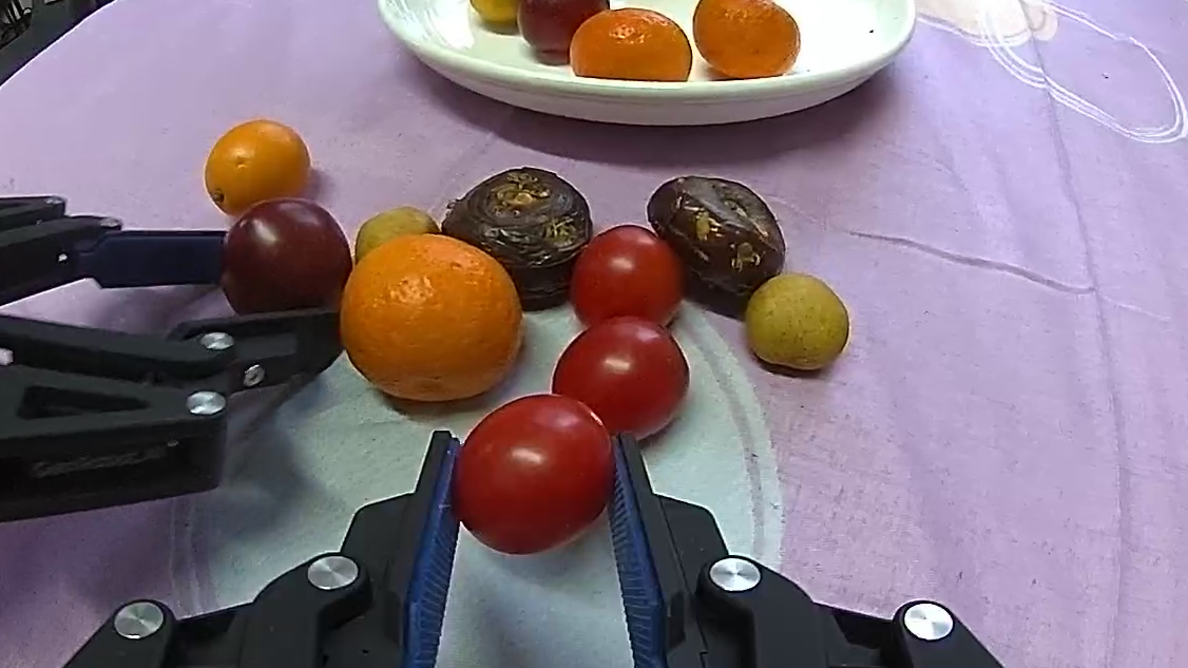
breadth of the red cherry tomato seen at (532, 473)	3 cm
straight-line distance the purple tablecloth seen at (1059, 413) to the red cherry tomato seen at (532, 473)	16 cm
